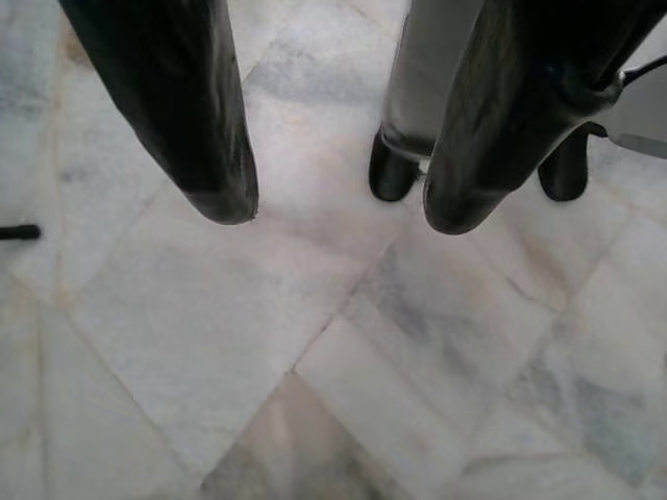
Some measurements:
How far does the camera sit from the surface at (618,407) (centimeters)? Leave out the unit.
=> 61.8
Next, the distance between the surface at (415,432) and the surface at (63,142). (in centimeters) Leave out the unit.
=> 67.1
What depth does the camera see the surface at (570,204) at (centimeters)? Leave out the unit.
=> 60.1
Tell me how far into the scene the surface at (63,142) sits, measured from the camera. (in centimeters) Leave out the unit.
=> 60.3
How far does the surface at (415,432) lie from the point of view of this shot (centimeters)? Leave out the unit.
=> 61.0
